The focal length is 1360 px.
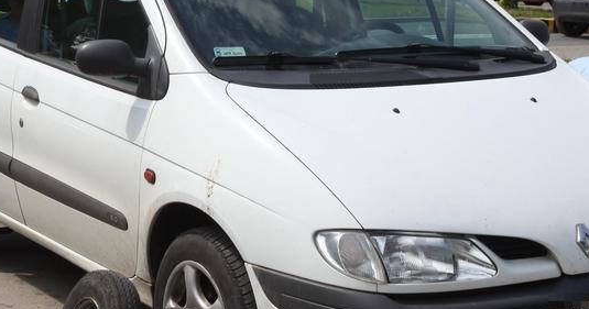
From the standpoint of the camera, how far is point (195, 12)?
511cm

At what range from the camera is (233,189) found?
442 cm

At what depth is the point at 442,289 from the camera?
4.07m

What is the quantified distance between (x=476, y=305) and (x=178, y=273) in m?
1.13

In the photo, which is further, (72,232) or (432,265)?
(72,232)

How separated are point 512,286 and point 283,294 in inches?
27.0

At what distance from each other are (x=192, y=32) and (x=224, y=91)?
0.41 meters

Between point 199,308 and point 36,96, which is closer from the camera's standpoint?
point 199,308

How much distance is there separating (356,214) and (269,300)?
41 centimetres

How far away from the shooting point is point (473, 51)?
5.42 m

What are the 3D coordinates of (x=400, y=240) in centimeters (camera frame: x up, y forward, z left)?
(-26, 410, -31)

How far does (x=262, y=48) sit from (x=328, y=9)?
0.43m

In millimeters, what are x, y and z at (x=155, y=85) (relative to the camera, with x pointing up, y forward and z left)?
(253, 4928, 505)

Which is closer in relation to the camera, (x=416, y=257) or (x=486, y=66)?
(x=416, y=257)

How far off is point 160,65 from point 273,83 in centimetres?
46

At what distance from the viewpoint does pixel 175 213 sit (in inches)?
192

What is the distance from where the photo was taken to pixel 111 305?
4746 millimetres

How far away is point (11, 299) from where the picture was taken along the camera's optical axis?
20.9 feet

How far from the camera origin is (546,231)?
420 centimetres

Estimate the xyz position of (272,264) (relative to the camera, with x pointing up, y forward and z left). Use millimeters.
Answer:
(-342, 4241, 69)

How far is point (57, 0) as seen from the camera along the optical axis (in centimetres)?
580
